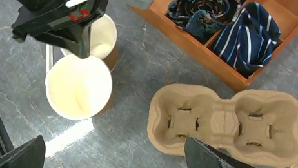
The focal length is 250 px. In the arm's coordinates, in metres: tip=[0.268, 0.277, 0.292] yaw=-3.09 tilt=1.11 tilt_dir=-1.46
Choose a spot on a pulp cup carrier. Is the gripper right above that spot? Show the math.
Pulp cup carrier: pixel (228, 123)
Where the gripper would land: (137, 162)
Error right in the picture: about 0.133 m
Error up in the picture: about 0.049 m
Picture right, in the arm's axes = (cos(yaw), sin(yaw)) = (cos(-3.09), sin(-3.09)) = (-0.999, -0.052)
Picture up, in the arm's axes = (-sin(yaw), cos(yaw)) = (0.052, -0.999)
Move = error right * picture right + error up * picture up = 0.133 * (-0.999, -0.052) + 0.049 * (0.052, -0.999) = (-0.130, -0.056) m
New position = tip + move = (0.268, 0.277) + (-0.130, -0.056) = (0.138, 0.221) m
Distance to move = sqrt((-0.130)^2 + (-0.056)^2) = 0.142 m
Lined up (within 0.02 m)? 0.142 >= 0.02, so no
